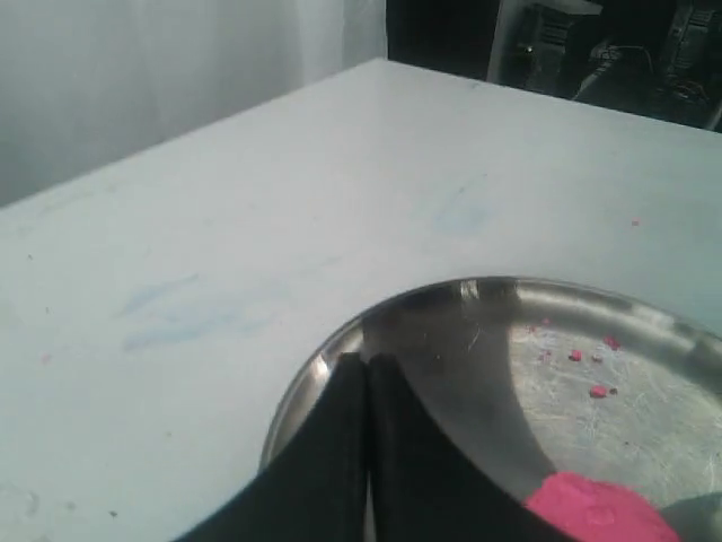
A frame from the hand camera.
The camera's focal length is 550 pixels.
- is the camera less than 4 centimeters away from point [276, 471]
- No.
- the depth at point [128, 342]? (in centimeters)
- 30.1 centimeters.
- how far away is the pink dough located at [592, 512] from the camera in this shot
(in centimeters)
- 19.9 centimeters.
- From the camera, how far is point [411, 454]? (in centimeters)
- 7.8 centimeters.
